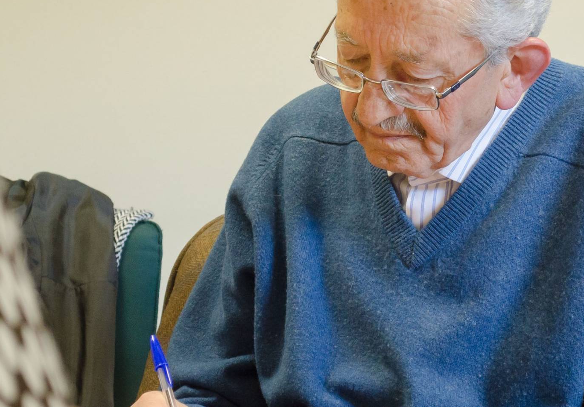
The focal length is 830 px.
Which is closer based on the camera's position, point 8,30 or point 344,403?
point 344,403

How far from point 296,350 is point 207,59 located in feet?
3.04

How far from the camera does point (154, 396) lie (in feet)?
3.42

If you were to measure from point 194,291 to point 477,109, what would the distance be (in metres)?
0.53

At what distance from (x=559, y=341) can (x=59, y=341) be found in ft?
3.02

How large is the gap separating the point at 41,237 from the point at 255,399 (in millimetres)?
564

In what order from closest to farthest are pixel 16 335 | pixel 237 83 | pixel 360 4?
pixel 16 335, pixel 360 4, pixel 237 83

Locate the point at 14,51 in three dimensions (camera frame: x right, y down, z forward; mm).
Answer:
(-675, -370, 1982)

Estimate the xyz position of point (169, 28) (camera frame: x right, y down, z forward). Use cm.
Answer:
(-28, -40, 188)

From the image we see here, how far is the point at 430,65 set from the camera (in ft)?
3.34

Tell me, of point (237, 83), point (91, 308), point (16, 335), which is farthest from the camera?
point (237, 83)

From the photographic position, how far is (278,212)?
124cm

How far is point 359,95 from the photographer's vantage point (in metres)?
1.08

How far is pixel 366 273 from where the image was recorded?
1.14 m

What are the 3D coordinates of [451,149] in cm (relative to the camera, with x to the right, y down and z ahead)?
(21, -7, 109)

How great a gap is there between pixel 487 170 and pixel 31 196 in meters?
0.90

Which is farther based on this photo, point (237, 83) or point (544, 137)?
point (237, 83)

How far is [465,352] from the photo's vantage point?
1.07 metres

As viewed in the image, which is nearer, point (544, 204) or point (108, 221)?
point (544, 204)

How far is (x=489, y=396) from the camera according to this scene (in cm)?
108

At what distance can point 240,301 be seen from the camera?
1243 millimetres

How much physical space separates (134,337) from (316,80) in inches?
27.1

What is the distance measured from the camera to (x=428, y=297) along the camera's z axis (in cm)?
110
